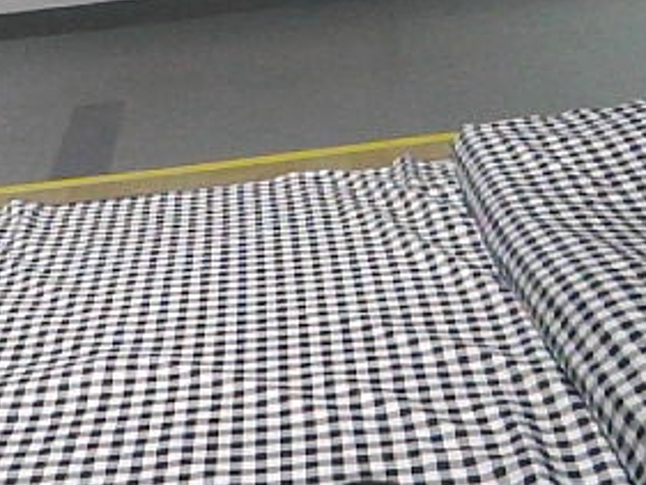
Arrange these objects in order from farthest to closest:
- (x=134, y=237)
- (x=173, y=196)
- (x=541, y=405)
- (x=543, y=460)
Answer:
1. (x=173, y=196)
2. (x=134, y=237)
3. (x=541, y=405)
4. (x=543, y=460)

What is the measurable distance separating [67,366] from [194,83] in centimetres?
288.6

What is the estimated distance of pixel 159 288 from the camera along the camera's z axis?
1.23 meters

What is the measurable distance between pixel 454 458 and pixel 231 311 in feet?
1.17

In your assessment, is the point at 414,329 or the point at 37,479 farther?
the point at 414,329

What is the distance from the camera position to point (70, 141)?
346.4 cm

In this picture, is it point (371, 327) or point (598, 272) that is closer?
point (598, 272)

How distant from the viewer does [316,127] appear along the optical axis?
3356 millimetres

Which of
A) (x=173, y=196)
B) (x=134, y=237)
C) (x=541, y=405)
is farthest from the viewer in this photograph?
(x=173, y=196)

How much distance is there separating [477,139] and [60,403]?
62.2cm

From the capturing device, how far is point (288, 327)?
3.669ft

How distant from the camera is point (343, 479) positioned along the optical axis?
0.88m

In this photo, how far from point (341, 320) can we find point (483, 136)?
0.39m

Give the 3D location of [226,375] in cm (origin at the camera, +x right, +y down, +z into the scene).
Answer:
(-8.9, 12.4, 104.6)

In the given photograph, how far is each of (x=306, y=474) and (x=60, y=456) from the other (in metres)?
0.22

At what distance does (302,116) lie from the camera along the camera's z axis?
3463 mm

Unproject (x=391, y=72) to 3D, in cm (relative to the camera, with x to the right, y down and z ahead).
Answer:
(23.0, -56.4, 378.7)

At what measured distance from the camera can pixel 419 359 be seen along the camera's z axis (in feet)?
3.38

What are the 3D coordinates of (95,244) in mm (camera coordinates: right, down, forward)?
(-273, 3, 1369)

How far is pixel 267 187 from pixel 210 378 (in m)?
0.49

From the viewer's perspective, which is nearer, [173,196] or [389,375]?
[389,375]

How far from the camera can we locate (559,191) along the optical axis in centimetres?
120.8

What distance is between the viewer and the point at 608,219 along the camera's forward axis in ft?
3.71
